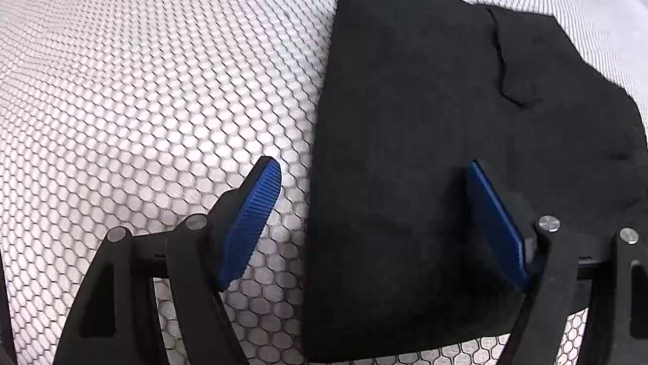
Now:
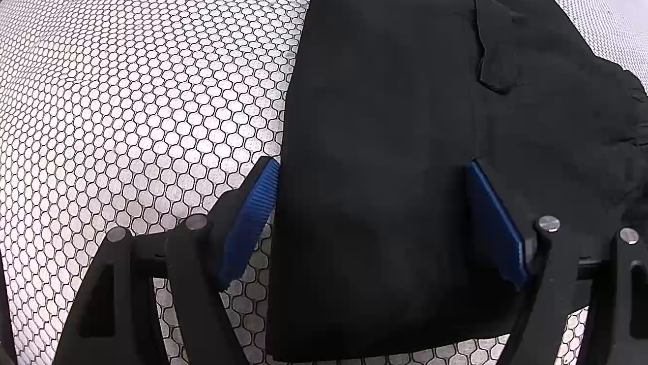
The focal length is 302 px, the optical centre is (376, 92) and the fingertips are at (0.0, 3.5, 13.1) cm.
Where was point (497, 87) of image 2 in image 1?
[520, 101]
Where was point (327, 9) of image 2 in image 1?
[356, 20]
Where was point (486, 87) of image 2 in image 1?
[509, 100]
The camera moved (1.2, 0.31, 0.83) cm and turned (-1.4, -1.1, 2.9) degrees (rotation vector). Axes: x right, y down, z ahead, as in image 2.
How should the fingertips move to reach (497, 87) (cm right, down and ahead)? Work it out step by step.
In image 1: (520, 101)
Lens distortion: too large to triangulate
Depth by eye ≈ 16.7 cm
Right of the camera ≈ 7.1 cm
Down from the camera ≈ -0.3 cm
From the fingertips = (right, down, depth) - fingertips = (7.1, -0.3, 16.7) - (0.0, 3.5, 13.1) = (7.1, -3.8, 3.6) cm
Is that point where the fingertips would close? no
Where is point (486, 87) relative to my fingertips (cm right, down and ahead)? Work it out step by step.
In image 1: (509, 100)
Lens distortion: too large to triangulate
Depth by eye ≈ 16.7 cm
Right of the camera ≈ 6.4 cm
Down from the camera ≈ -0.3 cm
From the fingertips = (right, down, depth) - fingertips = (6.4, -0.3, 16.7) - (0.0, 3.5, 13.1) = (6.4, -3.8, 3.6) cm
Is that point where the fingertips would close? no
